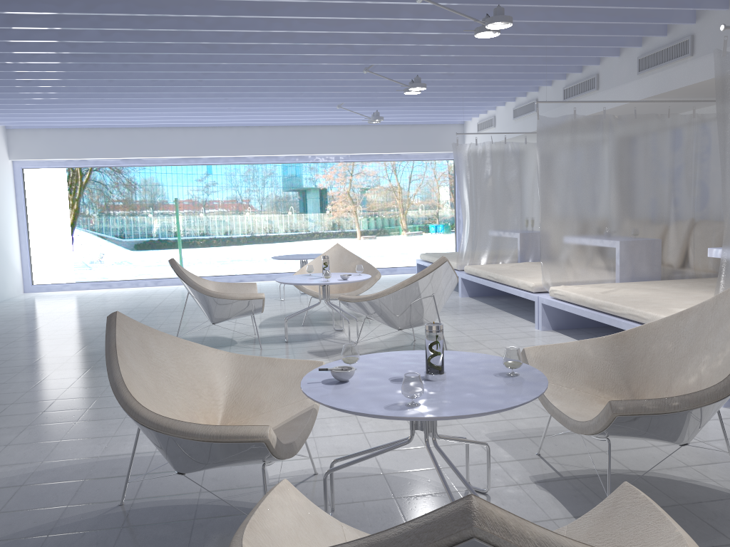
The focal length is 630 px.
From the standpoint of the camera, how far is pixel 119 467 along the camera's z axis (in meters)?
2.81

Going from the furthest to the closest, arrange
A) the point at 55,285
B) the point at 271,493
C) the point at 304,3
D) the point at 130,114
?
the point at 55,285 → the point at 130,114 → the point at 304,3 → the point at 271,493

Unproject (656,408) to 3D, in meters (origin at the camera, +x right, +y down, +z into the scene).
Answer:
(0.92, 0.43, 2.01)

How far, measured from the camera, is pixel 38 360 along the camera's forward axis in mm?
5024

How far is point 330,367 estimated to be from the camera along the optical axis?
7.64 ft

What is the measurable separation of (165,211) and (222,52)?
6.65 m

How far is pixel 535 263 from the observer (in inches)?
291

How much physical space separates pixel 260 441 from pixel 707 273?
5236mm

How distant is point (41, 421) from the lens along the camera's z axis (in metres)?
3.50

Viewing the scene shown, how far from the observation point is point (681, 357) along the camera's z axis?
254 cm

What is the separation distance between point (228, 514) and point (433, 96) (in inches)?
252

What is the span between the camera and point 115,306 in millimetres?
7884

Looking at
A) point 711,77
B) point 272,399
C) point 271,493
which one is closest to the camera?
point 271,493

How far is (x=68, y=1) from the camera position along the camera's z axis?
414 centimetres

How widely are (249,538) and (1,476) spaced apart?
2.08 metres

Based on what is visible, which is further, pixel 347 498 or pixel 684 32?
pixel 684 32

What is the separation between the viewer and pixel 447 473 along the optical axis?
8.66 feet

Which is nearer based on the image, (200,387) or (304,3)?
(200,387)

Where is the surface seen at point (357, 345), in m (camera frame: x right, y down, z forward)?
(-0.06, 0.59, 5.19)

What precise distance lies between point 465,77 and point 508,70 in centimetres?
49

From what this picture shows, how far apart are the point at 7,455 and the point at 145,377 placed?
4.07 ft

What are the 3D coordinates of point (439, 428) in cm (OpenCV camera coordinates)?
(37, 78, 318)

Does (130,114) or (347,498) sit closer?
(347,498)
